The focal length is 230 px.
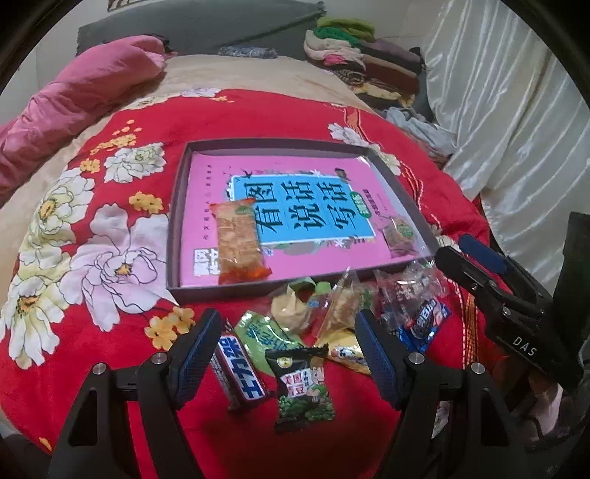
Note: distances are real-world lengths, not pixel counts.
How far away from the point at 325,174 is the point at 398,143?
313 millimetres

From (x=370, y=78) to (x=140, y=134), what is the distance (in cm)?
165.8

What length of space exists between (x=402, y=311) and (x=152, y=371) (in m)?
0.197

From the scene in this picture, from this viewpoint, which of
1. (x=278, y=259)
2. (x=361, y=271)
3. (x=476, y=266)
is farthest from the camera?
(x=278, y=259)

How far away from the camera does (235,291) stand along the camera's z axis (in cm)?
17.5

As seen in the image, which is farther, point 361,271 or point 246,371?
point 361,271

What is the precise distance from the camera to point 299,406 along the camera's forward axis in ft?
0.469

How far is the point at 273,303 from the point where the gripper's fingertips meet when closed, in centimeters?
5.4

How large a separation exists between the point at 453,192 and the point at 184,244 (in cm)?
48.9

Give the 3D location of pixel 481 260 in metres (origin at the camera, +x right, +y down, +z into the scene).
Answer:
(0.185, 0.008, 0.163)

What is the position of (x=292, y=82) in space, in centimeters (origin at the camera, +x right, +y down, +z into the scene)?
(0.6, -66.1, 70.8)

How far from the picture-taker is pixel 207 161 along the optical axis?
11.36 inches

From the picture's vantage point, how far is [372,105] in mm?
1340

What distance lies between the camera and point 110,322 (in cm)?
14.1

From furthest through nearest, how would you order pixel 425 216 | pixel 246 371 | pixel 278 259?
pixel 425 216, pixel 278 259, pixel 246 371

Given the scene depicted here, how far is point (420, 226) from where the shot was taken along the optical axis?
0.274 m

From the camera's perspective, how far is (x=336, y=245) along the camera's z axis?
0.817ft

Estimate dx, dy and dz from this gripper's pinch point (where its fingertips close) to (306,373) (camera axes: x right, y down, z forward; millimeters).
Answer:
(12, 56, 23)

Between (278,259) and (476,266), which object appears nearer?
(476,266)

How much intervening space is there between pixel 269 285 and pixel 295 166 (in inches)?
8.20

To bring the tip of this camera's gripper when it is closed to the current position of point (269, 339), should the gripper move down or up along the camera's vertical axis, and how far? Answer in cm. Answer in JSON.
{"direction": "down", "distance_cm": 3.7}

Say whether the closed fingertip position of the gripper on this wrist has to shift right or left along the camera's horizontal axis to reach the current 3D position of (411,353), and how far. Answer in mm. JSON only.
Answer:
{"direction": "right", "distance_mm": 48}

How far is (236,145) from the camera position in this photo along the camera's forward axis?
0.301m

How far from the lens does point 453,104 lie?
43.70 inches

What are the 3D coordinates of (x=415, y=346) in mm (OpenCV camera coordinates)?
(126, 95, 191)

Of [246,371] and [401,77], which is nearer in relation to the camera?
[246,371]

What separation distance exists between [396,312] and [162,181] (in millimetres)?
302
